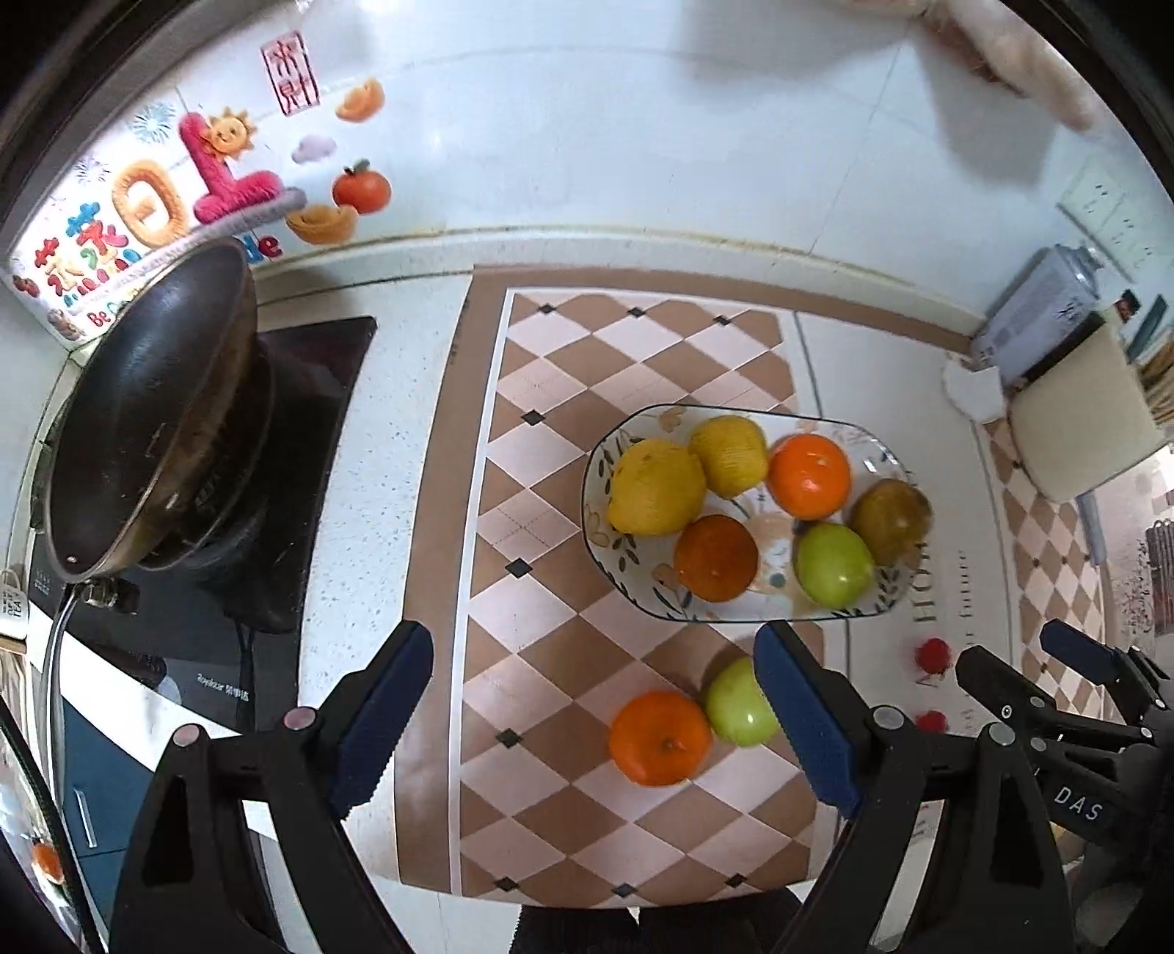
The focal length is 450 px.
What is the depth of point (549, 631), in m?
0.30
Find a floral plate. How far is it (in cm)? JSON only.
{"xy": [637, 564], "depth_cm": 30.2}
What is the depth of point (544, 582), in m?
0.31
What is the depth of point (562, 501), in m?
0.33
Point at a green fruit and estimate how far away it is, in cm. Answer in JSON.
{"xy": [833, 561], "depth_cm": 26.0}
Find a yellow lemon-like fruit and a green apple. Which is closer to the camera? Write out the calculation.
Yellow lemon-like fruit: pixel (658, 481), depth ≈ 26.5 cm
Green apple: pixel (739, 713), depth ≈ 23.5 cm
Compare the depths: 23.5 < 26.5
Closer to the camera: green apple
